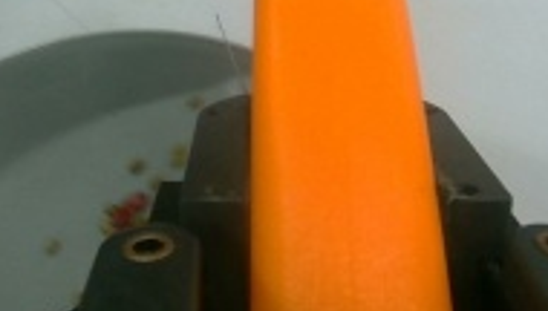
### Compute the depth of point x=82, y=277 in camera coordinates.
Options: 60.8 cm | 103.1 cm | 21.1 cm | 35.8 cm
21.1 cm

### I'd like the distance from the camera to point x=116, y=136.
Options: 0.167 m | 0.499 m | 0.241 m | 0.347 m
0.241 m

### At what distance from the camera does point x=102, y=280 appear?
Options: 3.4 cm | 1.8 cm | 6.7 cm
6.7 cm

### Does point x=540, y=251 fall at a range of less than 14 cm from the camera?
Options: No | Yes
Yes

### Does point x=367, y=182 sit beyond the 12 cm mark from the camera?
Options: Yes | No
No

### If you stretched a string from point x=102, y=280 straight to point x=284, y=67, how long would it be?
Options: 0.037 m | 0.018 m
0.037 m

